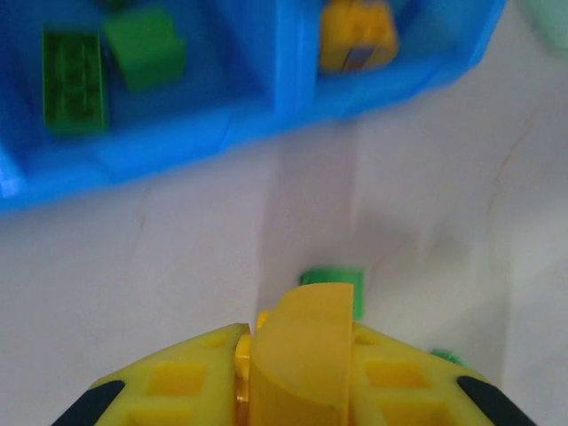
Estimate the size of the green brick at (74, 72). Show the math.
Actual span: about 6.4 cm
Edges: (73, 31), (76, 134)
Span in the image = sqrt((76 - 73)^2 + (134 - 31)^2) = 103 px
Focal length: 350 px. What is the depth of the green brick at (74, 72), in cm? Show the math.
Distance from the camera = focal length * actual span / span in the image = 350 * 6.4 / 103 = 21.7 cm
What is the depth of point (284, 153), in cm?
25.7
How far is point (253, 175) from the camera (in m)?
0.247
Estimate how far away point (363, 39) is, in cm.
24.7
